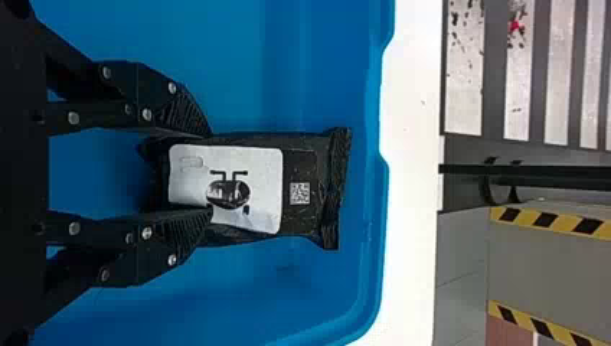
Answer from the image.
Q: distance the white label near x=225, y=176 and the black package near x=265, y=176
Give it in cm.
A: 2.4 centimeters
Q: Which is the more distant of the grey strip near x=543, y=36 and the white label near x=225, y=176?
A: the grey strip
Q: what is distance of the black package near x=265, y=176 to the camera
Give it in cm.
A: 19.0 centimeters
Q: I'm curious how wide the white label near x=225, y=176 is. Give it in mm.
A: 45 millimeters
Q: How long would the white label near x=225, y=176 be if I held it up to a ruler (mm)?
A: 65 millimeters
